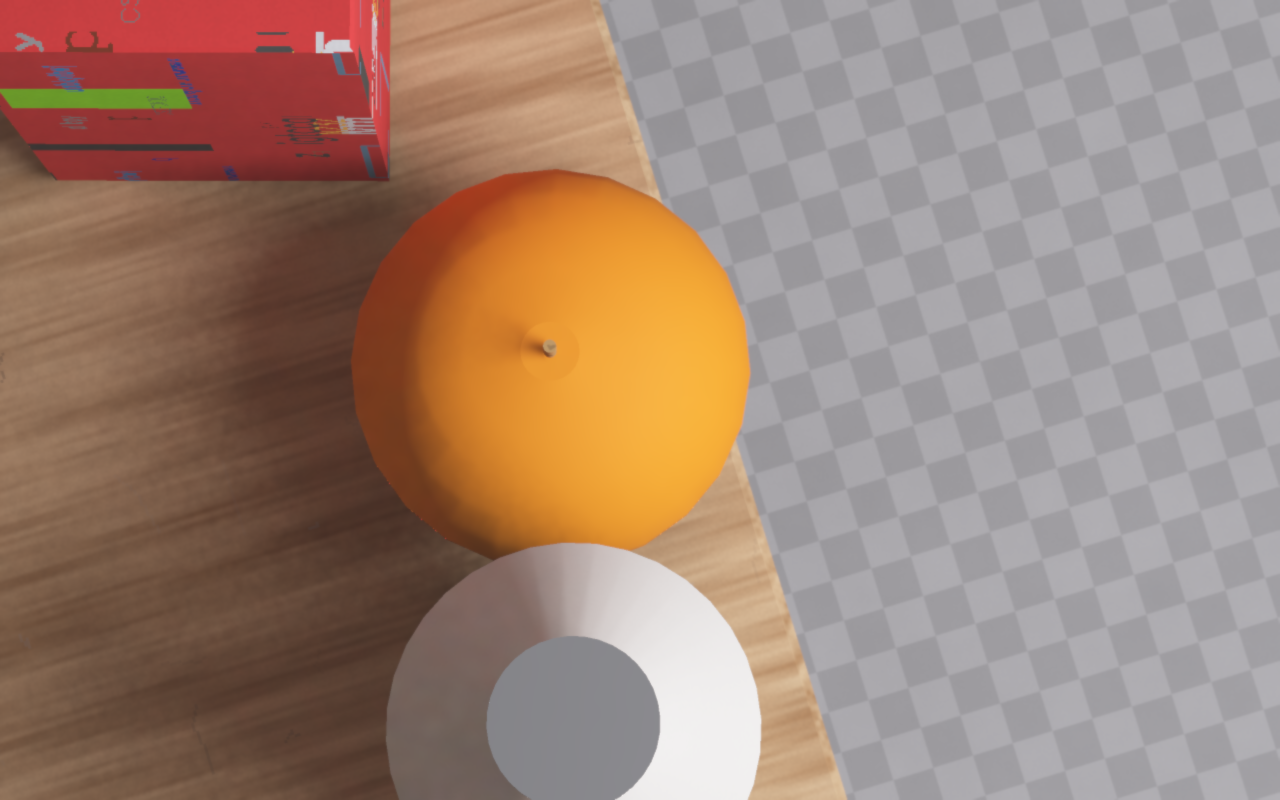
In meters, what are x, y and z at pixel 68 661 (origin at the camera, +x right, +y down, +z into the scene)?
(-0.117, 0.054, 1.039)

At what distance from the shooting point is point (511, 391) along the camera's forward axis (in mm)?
972

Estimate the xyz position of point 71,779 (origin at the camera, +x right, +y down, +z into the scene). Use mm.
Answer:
(-116, 78, 1036)

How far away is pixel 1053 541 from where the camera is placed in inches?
72.85

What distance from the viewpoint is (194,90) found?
0.922m

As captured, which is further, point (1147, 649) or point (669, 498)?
point (1147, 649)

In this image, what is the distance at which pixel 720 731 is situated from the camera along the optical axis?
2.988ft

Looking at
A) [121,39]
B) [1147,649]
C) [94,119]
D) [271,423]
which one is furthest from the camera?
[1147,649]

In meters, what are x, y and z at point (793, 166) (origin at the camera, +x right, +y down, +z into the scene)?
(0.056, -0.086, 1.861)

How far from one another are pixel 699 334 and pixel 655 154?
881 mm

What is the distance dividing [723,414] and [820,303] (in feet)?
2.850

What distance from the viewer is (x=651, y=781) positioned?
0.895 meters

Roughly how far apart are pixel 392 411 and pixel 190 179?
0.290 ft

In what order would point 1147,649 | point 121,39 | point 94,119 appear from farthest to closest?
1. point 1147,649
2. point 94,119
3. point 121,39

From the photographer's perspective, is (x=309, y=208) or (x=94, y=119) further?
(x=309, y=208)

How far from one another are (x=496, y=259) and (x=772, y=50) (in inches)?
35.28

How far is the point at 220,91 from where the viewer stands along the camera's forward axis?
923 mm

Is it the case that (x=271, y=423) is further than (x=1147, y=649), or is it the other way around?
(x=1147, y=649)

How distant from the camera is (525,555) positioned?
92.3 centimetres

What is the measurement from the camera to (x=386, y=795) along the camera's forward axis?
3.402ft

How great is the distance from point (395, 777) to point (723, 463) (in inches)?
4.57

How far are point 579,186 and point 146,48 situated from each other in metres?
0.139

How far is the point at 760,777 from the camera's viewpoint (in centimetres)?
103.8
